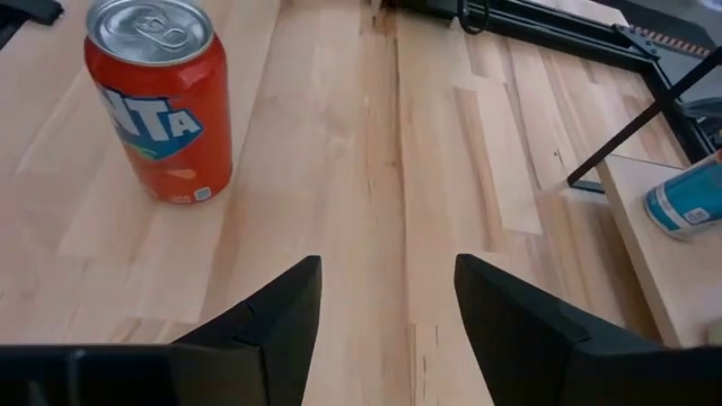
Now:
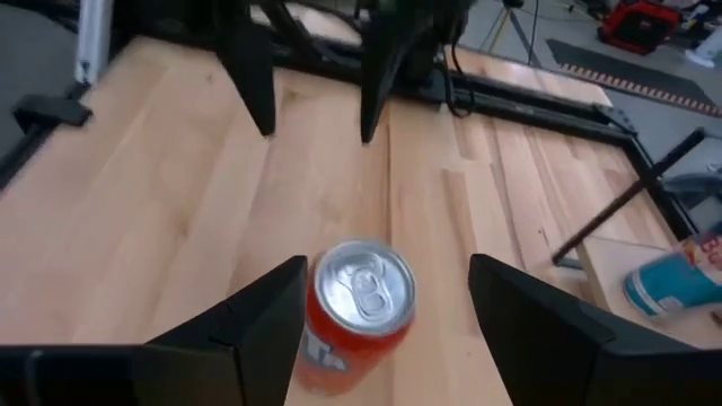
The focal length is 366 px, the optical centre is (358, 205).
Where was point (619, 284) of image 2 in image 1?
[641, 199]
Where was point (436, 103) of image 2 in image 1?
[446, 18]
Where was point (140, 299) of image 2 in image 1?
[132, 206]
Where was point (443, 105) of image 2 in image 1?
[455, 20]
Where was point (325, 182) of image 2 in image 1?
[329, 94]
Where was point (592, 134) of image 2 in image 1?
[611, 58]
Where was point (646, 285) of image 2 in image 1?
[671, 199]
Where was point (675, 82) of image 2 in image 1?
[684, 27]
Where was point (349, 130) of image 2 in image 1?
[353, 42]
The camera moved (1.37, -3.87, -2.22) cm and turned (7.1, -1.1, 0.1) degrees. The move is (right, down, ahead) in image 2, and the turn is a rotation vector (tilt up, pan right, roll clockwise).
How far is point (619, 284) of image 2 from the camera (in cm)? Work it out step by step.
In image 1: (641, 199)
Lens distortion: small
Without the rotation = (641, 199) rotated by (-7.1, 1.1, -0.1) degrees = (654, 244)
Parallax in y = 244 - 284 = -40 px
Pixels from centre = 244 - 205 = 39 px
Depth = (focal length * move down - pixels from centre * move ahead) / parallax = (366 * (-3.87) - 39 * (-2.22)) / (-40) = (-1416.42 - (-86.58)) / (-40) = -1329.84 / (-40) = 33.2 cm
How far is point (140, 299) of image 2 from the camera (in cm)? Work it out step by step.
In image 1: (132, 206)
Lens distortion: small
Without the rotation = (132, 206) rotated by (-7.1, 1.1, -0.1) degrees = (140, 252)
Parallax in y = 252 - 299 = -47 px
Pixels from centre = 252 - 205 = 47 px
Depth = (focal length * move down - pixels from centre * move ahead) / parallax = (366 * (-3.87) - 47 * (-2.22)) / (-47) = (-1416.42 - (-104.34)) / (-47) = -1312.08 / (-47) = 27.9 cm
